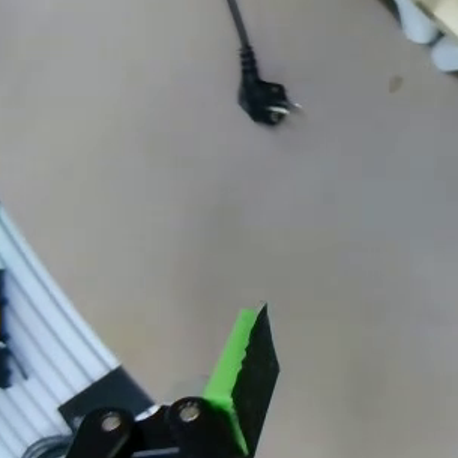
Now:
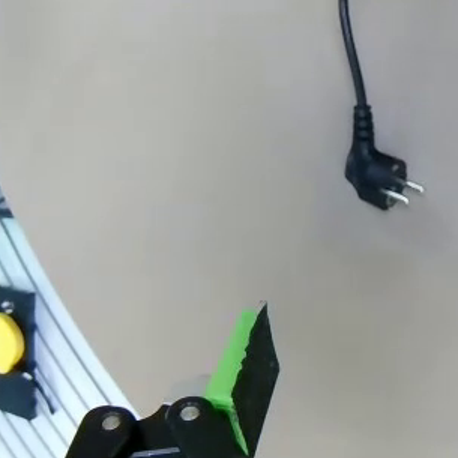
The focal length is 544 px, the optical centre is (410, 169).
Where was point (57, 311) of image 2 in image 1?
[26, 281]
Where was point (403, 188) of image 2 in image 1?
[285, 107]
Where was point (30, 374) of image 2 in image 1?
[4, 343]
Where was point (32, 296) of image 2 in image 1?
[2, 273]
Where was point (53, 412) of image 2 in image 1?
[26, 378]
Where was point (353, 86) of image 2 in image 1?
[237, 34]
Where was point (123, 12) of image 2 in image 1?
[63, 9]
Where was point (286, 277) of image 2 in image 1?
[200, 190]
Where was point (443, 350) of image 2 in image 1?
[333, 236]
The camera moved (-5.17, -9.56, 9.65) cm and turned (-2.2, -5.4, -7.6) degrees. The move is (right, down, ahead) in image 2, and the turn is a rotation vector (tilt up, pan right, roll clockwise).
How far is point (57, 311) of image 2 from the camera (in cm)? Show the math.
In image 1: (26, 281)
Lens distortion: too large to triangulate
Depth by eye ≈ 47.9 cm
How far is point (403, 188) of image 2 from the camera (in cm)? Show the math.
In image 1: (285, 107)
Lens distortion: small
With the camera's turn undone = (285, 107) rotated by (2.2, 5.4, 7.6) degrees = (348, 74)
Disparity in y = 74 - 188 = -114 px
Pixels from centre = 74 - 169 = -95 px
Depth = (focal length * move down - pixels from centre * move ahead) / disparity = (544 * (-9.56) - (-95) * 9.65) / (-114) = (-5200.64 - (-916.75)) / (-114) = -4283.89 / (-114) = 37.6 cm
